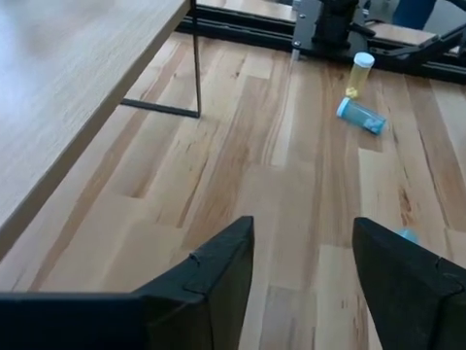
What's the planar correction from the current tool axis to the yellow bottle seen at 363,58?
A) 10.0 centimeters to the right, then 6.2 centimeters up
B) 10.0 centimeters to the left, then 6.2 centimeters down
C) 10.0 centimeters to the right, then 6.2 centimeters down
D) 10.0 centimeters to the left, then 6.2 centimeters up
A) 10.0 centimeters to the right, then 6.2 centimeters up
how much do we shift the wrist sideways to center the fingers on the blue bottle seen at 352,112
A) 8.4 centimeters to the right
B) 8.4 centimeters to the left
A) 8.4 centimeters to the right
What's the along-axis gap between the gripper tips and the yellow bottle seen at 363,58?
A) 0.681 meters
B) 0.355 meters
B) 0.355 meters
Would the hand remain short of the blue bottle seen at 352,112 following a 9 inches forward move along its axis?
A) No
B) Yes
B) Yes
